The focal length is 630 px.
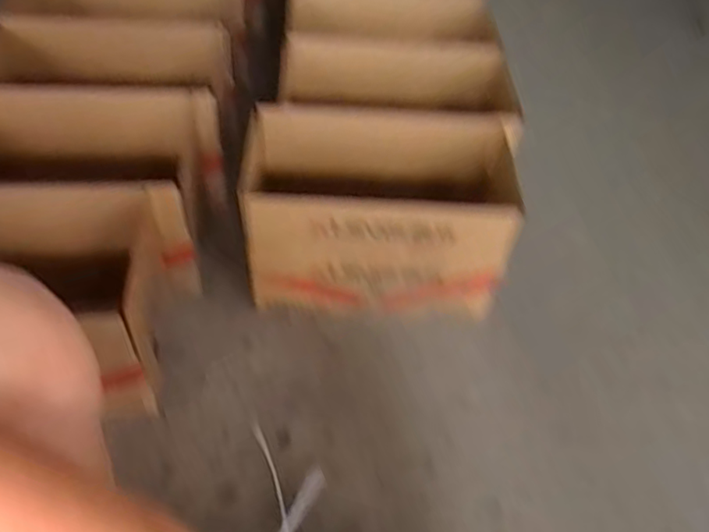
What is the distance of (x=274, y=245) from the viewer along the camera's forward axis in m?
0.810

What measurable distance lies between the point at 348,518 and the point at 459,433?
173 mm

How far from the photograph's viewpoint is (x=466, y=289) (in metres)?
0.848

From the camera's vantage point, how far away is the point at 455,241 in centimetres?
77.8

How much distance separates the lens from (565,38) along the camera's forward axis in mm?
2311

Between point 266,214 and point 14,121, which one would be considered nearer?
point 266,214

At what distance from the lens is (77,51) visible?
97.2cm

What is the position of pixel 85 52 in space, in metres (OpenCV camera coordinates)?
(-0.418, -0.332, 0.975)

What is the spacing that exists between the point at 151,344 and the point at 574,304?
0.549 meters

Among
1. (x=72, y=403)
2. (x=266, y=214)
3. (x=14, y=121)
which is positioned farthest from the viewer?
(x=14, y=121)

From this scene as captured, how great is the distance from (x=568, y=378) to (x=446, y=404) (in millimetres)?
164

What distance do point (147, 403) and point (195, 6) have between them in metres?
0.745

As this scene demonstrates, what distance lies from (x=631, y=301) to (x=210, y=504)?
591 mm

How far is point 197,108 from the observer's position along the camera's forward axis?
34.29 inches

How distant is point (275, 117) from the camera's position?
856 millimetres

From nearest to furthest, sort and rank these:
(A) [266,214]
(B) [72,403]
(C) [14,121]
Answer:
(B) [72,403]
(A) [266,214]
(C) [14,121]

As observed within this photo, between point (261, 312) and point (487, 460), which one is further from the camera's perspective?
point (261, 312)

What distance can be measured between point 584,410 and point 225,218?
1.992 ft

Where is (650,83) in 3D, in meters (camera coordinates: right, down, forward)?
(1.099, -0.677, 2.331)

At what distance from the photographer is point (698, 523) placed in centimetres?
73.1

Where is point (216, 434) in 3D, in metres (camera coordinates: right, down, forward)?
(-0.173, 0.211, 0.786)

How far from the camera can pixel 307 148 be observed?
88.4cm
